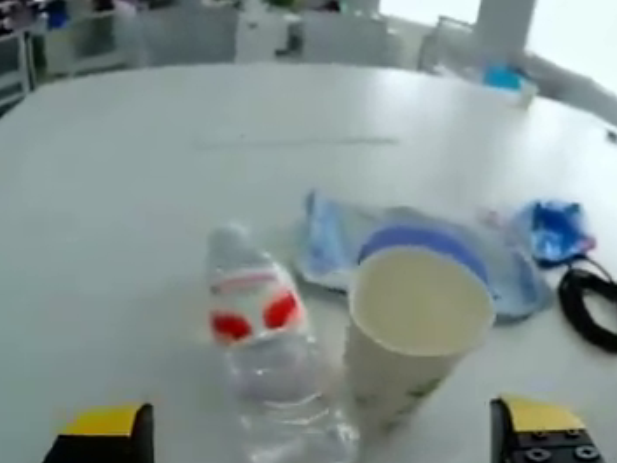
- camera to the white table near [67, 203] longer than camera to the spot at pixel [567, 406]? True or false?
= True.
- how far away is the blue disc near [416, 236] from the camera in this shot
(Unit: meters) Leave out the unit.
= 0.319
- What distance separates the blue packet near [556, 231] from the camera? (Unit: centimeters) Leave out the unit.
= 36.2
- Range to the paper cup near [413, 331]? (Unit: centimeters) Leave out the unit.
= 18.4
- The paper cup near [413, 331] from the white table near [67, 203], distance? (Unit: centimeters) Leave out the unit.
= 35.7
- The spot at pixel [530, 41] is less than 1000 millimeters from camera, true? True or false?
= False.
